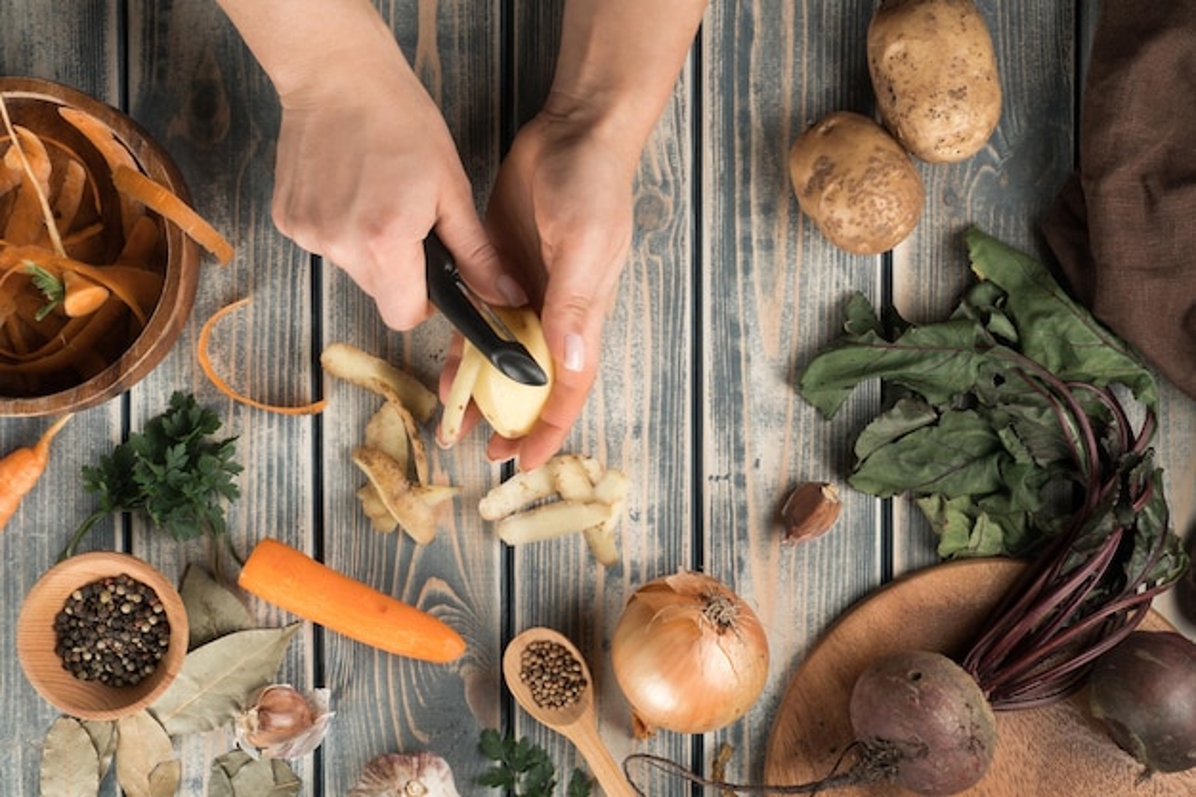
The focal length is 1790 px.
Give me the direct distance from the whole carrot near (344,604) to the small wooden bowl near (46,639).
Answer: 5.8 in
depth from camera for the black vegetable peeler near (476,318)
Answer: 31.1 in
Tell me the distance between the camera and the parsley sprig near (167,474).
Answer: 35.1 in
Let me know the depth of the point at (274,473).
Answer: 36.5 in
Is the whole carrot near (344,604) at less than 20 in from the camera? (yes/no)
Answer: No
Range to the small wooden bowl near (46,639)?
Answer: 34.9 in
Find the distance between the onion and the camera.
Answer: 34.3 in
